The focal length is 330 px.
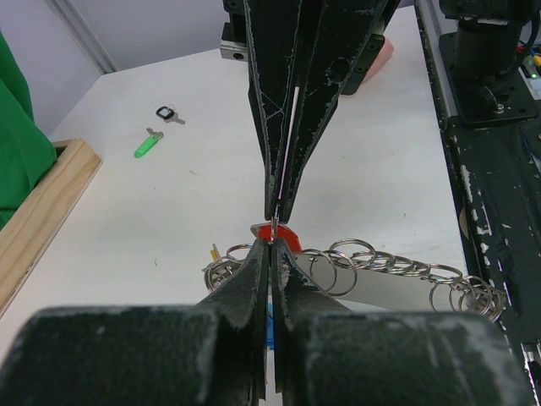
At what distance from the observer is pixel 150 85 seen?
0.66 m

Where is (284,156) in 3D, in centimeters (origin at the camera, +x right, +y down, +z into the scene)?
(0.4, -2.0, 14.5)

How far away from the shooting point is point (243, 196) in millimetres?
389

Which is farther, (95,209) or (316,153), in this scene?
(95,209)

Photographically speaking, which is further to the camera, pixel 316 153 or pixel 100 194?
pixel 100 194

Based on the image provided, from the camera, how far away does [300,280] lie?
0.314ft

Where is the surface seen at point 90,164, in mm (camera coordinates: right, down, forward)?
(-286, -59, 506)

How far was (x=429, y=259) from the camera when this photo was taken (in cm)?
27.8

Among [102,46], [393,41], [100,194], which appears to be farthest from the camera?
[102,46]

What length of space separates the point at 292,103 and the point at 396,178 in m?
0.24

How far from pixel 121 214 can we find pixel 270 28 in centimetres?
38.5

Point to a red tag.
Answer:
[286, 233]

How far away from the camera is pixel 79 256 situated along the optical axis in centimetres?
40.5

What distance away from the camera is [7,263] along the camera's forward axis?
388 millimetres

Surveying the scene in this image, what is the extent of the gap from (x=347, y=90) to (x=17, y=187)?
458 millimetres

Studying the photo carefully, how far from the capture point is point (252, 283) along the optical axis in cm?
9.3

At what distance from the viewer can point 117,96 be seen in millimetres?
681

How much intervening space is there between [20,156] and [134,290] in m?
0.25
